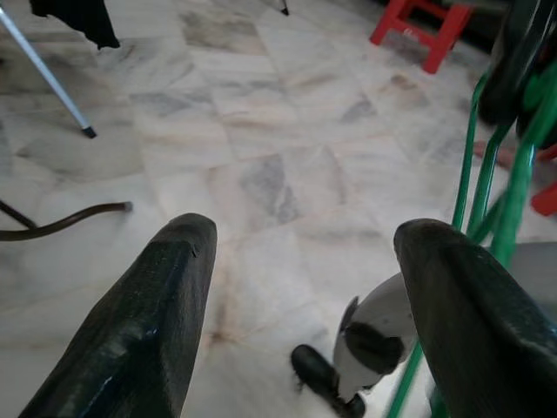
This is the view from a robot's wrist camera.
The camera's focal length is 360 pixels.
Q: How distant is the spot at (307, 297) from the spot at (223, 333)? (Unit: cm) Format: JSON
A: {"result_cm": 22.2}
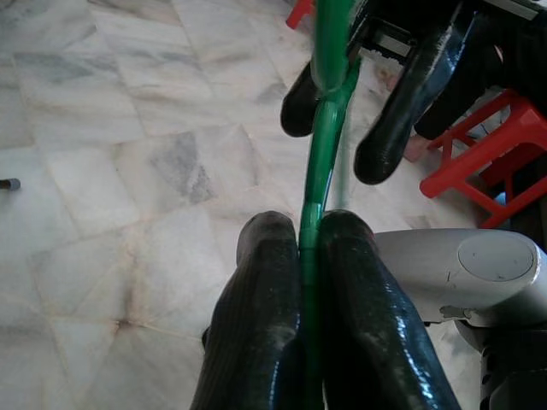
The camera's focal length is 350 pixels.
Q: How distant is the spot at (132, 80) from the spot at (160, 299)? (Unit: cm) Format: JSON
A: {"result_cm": 70.2}
